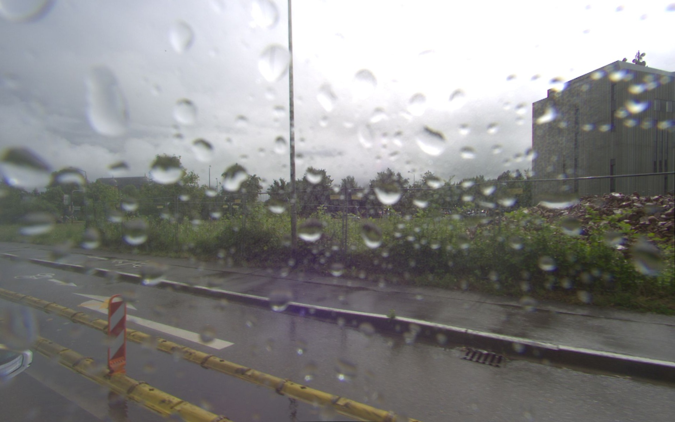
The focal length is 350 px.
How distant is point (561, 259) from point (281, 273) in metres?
5.87

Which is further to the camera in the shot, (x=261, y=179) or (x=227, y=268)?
(x=261, y=179)

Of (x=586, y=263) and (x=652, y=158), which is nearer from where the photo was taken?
(x=586, y=263)

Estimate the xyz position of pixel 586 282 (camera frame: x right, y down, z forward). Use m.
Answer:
(4.24, 1.07, 5.88)

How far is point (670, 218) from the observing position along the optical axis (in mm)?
11842

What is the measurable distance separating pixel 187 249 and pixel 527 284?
10.4m

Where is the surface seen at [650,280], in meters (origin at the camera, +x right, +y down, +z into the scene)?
(4.87, 0.94, 5.37)

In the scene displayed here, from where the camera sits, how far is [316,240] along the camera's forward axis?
9.29m

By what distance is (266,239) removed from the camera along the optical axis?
1013 centimetres

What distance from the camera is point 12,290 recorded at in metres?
6.66

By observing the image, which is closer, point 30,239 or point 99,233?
point 99,233

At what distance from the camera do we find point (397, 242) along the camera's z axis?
25.4ft

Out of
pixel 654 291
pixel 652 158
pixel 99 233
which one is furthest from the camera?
pixel 652 158

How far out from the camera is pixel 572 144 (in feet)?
208

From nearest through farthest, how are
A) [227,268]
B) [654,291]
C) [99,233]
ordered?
[654,291], [227,268], [99,233]

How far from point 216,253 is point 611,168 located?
6747cm

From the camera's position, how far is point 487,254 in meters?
7.06

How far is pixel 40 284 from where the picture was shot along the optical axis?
305 inches

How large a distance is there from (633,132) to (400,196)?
127 ft

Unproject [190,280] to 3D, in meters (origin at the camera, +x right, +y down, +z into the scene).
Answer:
(-3.36, 1.38, 7.87)

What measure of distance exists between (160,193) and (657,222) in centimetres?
2572

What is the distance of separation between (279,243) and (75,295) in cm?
459

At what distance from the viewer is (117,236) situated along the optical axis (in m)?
14.5
